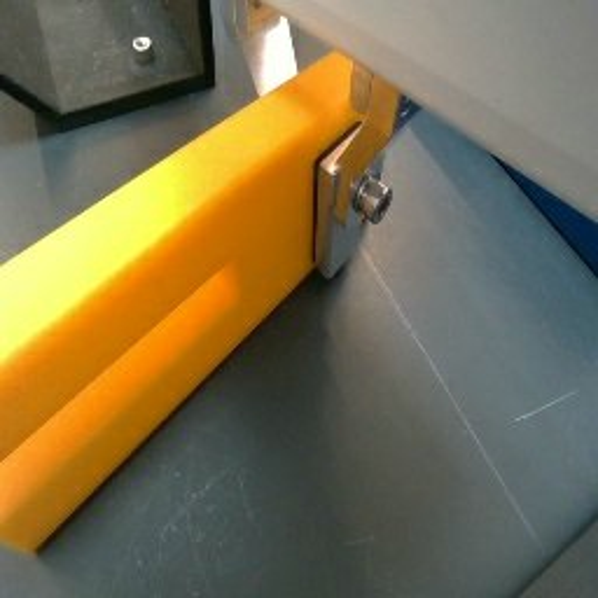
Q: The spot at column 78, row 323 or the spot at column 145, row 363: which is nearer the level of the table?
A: the spot at column 145, row 363
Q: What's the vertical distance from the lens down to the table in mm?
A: 117 mm
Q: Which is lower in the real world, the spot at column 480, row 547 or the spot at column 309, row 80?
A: the spot at column 480, row 547
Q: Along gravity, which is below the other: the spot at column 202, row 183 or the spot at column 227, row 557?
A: the spot at column 227, row 557
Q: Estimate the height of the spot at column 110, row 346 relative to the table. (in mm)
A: 34 mm
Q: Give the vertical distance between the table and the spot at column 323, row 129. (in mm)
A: 46 mm
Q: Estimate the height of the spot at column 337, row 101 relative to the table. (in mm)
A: 49 mm
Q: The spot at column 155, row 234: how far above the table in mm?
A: 47 mm
